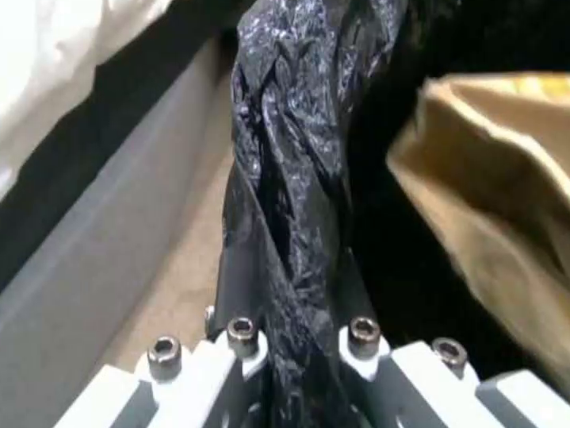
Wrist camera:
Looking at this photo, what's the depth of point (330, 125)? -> 0.112 meters
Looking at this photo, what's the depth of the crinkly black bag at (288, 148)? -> 0.112 meters
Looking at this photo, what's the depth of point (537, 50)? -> 0.161 meters
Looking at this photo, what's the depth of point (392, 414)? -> 0.088 meters
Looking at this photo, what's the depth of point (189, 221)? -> 0.801 meters
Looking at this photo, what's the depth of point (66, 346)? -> 0.502 meters
